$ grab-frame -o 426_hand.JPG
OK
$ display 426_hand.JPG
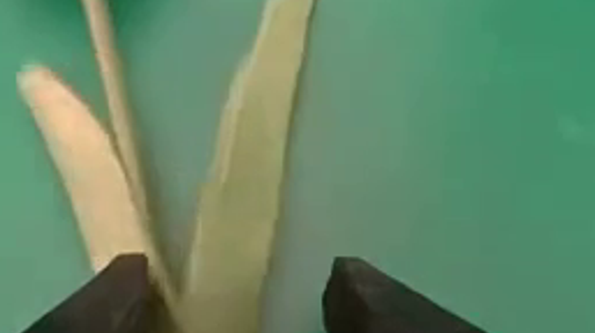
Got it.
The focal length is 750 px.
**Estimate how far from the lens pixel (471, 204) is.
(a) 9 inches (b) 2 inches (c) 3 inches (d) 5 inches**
(d)

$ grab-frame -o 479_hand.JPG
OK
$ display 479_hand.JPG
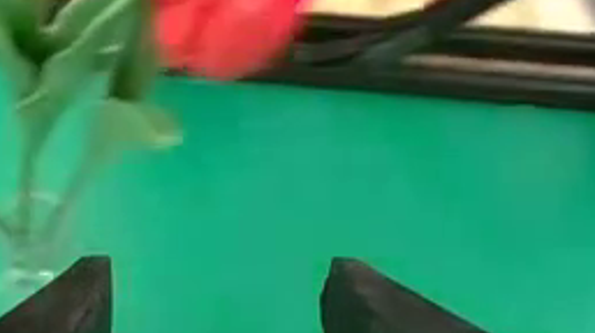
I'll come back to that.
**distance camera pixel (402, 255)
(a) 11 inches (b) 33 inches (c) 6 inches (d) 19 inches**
(d)

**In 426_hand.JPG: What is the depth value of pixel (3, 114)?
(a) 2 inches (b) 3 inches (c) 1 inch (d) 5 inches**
(d)

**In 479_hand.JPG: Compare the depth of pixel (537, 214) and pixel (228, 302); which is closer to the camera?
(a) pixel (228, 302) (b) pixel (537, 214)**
(a)

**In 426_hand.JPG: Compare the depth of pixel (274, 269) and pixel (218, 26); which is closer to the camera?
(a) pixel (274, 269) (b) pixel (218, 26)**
(a)

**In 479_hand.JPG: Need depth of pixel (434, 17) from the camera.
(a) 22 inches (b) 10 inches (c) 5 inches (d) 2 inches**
(a)

